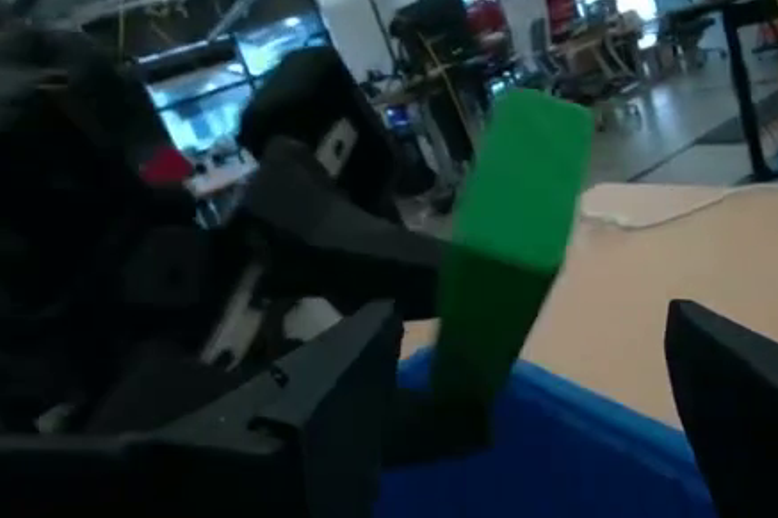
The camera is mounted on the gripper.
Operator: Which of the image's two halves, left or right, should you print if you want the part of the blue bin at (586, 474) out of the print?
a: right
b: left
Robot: b: left
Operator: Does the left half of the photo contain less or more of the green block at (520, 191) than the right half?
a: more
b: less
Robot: b: less
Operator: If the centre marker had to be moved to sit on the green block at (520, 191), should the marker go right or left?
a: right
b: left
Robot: a: right
